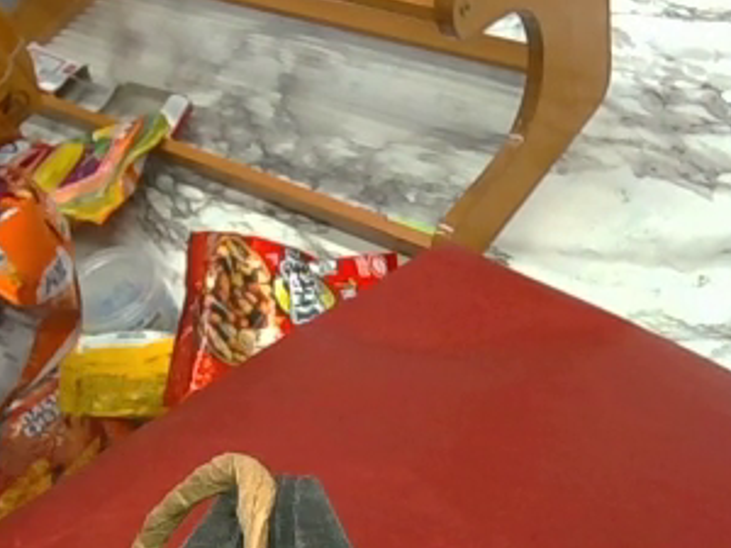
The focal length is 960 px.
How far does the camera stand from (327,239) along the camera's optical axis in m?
0.608

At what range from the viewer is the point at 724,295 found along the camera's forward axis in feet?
1.697

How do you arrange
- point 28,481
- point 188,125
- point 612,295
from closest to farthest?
1. point 28,481
2. point 612,295
3. point 188,125

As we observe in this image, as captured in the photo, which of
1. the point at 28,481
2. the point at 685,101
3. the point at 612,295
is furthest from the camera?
the point at 685,101

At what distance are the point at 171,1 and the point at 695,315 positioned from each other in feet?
1.759

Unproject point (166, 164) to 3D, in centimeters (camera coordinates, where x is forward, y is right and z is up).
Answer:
(69.5, -14.3, 7.8)

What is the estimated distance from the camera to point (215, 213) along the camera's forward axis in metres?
0.649

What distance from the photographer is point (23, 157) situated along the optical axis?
25.77 inches

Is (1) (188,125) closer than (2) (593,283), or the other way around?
(2) (593,283)

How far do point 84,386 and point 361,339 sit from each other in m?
0.198

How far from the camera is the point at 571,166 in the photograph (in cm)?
60.5

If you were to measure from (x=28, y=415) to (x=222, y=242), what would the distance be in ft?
0.460

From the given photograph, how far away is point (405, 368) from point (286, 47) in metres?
0.461

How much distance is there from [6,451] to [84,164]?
8.38 inches

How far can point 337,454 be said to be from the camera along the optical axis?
29.8 centimetres

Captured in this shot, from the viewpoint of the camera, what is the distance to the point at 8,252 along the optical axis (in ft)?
1.252

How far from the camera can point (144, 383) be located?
50.0 centimetres

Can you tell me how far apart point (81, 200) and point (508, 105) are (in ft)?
0.930

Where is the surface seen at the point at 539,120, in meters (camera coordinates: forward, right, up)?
(0.568, 0.099, 0.087)

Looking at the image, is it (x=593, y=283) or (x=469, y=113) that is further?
(x=469, y=113)

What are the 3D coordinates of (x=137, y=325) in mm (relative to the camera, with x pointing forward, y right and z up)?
(541, -130, -29)

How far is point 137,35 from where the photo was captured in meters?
0.818

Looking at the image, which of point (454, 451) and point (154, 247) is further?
point (154, 247)
